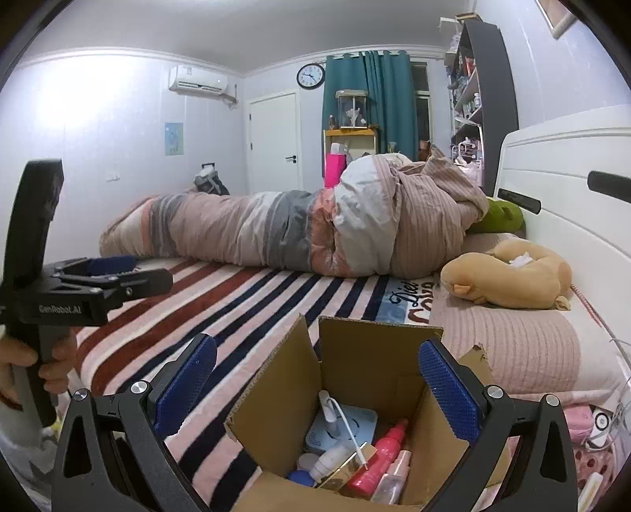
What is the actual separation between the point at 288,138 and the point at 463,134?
2303mm

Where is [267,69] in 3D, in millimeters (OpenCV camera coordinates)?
(-722, -3002, 2675)

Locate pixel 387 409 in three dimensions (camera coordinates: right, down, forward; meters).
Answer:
(0.094, 0.183, 0.267)

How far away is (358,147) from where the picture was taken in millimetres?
2662

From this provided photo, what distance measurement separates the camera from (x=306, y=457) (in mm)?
223

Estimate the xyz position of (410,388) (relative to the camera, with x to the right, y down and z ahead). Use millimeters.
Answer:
(111, 139, 242)

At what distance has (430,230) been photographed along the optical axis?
1.884 feet

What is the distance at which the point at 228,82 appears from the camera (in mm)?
2586

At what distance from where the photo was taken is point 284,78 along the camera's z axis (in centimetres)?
268.0

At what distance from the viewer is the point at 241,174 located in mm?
3366

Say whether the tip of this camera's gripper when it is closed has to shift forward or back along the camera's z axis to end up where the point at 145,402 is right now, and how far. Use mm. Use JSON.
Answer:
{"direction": "back", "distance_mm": 70}

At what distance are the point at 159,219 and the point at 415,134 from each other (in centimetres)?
276.8

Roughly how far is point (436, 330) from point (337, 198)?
0.520 m

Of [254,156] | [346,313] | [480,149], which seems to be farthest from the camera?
[254,156]

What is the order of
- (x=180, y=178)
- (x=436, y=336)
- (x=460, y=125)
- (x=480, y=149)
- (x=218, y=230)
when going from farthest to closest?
1. (x=180, y=178)
2. (x=460, y=125)
3. (x=480, y=149)
4. (x=218, y=230)
5. (x=436, y=336)

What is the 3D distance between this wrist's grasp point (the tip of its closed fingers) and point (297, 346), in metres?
0.118

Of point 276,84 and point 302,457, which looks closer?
point 302,457

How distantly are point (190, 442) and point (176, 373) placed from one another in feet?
0.961

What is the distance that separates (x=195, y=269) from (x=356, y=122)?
2.565 metres

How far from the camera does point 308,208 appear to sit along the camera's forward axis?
71.2 cm

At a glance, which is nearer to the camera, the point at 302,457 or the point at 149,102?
the point at 302,457

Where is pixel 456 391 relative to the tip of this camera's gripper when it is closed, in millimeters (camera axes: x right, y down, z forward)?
(52, 10, -58)

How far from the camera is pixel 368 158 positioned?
681mm

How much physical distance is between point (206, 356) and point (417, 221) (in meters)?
0.596

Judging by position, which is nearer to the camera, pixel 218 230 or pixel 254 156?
pixel 218 230

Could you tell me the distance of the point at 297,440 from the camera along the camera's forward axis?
0.226m

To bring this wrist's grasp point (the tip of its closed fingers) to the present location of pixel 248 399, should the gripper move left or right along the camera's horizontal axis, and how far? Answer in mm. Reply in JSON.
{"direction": "left", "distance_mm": 50}
